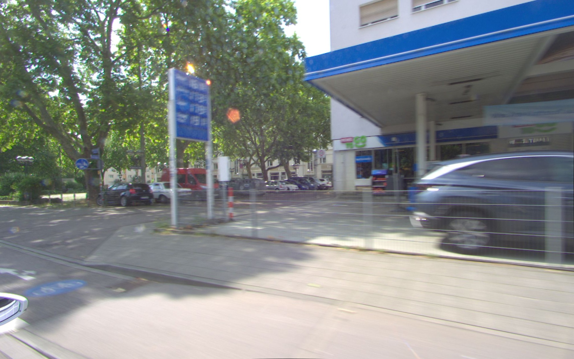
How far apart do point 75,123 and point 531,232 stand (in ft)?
104

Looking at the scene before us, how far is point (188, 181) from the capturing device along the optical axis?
22.3m

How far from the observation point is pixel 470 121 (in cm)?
1636

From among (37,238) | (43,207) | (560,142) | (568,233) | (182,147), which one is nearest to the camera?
(568,233)

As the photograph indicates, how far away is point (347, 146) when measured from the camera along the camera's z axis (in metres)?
19.8

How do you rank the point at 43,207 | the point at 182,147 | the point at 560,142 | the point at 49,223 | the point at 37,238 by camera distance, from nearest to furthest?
the point at 37,238 → the point at 49,223 → the point at 560,142 → the point at 43,207 → the point at 182,147

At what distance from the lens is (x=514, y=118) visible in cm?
970

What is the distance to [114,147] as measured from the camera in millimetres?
63299

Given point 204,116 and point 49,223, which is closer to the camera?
point 204,116

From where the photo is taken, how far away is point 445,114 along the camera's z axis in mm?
14907

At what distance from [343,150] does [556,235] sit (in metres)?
16.6

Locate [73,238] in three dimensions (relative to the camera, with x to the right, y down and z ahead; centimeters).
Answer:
(-591, 142, 810)

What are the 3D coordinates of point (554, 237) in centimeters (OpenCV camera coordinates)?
(390, 73, 428)

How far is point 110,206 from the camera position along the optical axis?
17672mm

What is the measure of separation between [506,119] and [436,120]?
265 inches

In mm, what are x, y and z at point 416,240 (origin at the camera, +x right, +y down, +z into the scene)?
(2728, 1123, 6220)

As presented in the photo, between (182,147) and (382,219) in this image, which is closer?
(382,219)

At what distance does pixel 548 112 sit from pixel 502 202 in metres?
7.27

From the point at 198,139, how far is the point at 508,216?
25.5ft

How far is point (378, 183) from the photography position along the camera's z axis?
18409 mm

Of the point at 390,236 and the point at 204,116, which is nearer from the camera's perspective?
the point at 390,236

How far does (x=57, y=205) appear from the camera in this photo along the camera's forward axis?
19.1 m

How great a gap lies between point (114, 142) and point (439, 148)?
61269 mm
